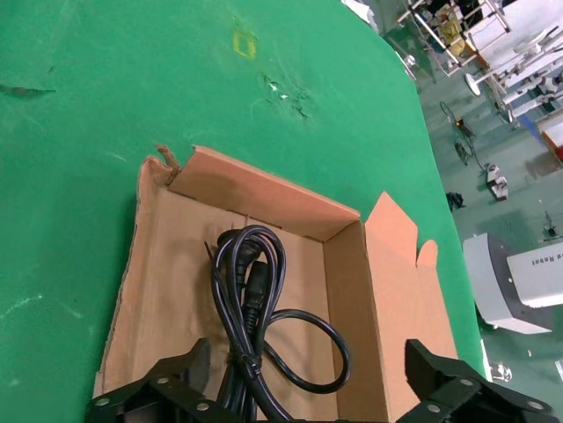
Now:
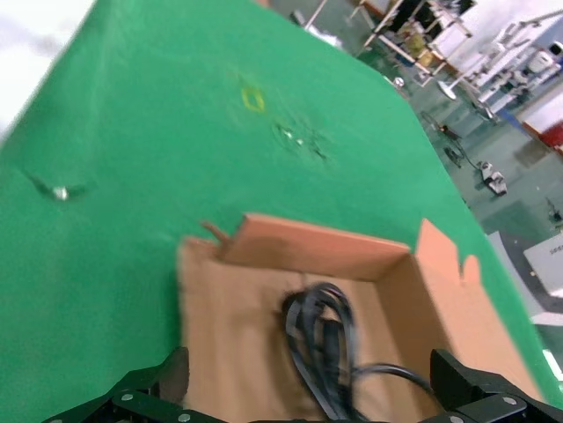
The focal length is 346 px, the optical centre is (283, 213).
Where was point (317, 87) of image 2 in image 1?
[318, 47]
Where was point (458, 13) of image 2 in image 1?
[502, 4]
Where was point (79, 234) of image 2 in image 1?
[28, 135]
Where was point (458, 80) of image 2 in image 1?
[487, 76]
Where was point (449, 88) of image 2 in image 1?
[476, 83]
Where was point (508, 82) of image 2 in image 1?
[538, 87]
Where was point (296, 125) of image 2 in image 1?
[284, 80]
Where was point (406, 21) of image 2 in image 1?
[447, 3]
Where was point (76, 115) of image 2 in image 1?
[45, 18]
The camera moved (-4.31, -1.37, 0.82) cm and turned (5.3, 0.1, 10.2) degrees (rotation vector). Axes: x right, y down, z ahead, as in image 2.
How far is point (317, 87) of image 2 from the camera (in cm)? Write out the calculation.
Match in image 1: (318, 47)
Lens distortion: small
Without the rotation = (318, 47) rotated by (-5.3, -0.1, -10.2) degrees = (290, 81)
Shift in x = 290 - 317 = -27 px
Pixels from centre = 290 - 283 = 7 px
Depth = (focal length * move right - pixels from centre * move ahead) / shift = (346 * (-4.31) - 7 * 0.82) / (-27) = (-1491.26 - 5.74) / (-27) = -1497 / (-27) = 55.4 cm
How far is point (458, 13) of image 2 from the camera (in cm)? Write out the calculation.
Match in image 1: (502, 4)
Lens distortion: small
Without the rotation = (502, 4) rotated by (-5.3, -0.1, -10.2) degrees = (454, 13)
Shift in x = 454 - 458 = -4 px, too small to triangulate
Estimated depth ≈ 415.6 cm
